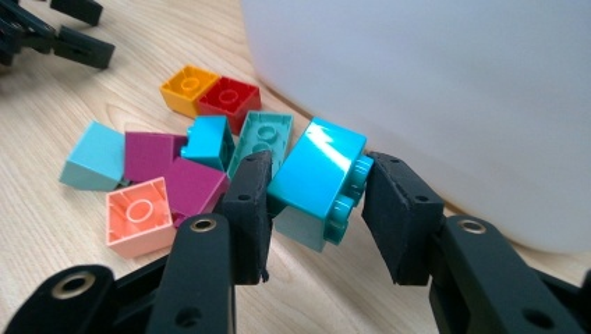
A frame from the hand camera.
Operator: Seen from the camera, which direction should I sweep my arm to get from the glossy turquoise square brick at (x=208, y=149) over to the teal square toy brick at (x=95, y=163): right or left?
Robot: left
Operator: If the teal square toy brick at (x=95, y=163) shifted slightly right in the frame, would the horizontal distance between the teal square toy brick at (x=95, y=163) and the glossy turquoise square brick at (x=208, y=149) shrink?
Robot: yes
